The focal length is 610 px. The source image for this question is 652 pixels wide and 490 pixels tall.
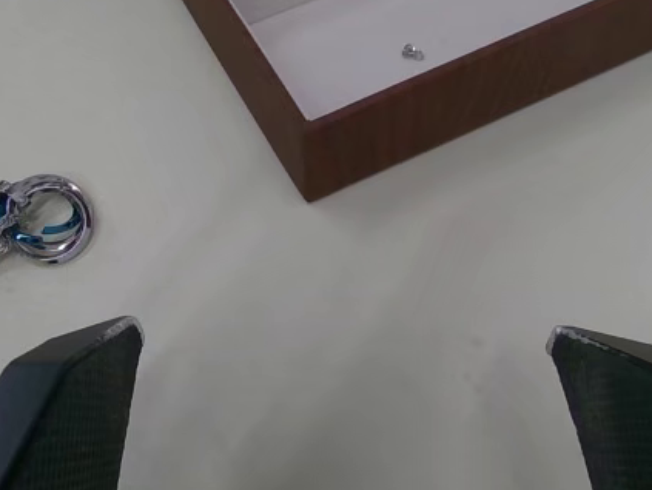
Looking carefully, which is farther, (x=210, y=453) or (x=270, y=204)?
(x=270, y=204)

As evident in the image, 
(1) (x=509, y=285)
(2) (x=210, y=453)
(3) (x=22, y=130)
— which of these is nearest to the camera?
(2) (x=210, y=453)

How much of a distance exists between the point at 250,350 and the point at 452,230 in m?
0.057

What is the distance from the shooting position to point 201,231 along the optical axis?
0.486 ft

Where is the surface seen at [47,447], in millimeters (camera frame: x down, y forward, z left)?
(22, 62, 30)

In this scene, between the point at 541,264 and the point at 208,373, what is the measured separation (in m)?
0.082

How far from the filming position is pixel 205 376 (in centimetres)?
12.9

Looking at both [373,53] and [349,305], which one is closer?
[349,305]

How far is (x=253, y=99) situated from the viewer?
156 mm

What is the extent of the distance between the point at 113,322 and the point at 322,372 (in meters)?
0.052

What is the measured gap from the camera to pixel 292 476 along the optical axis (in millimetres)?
119

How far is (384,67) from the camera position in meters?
0.172

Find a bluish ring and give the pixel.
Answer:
(42, 219)

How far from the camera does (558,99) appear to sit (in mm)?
169

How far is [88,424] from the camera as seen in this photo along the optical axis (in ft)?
0.245

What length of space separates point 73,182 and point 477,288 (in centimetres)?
10.5

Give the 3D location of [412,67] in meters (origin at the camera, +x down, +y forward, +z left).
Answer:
(-0.049, 0.172, -0.024)

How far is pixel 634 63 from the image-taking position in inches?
6.90
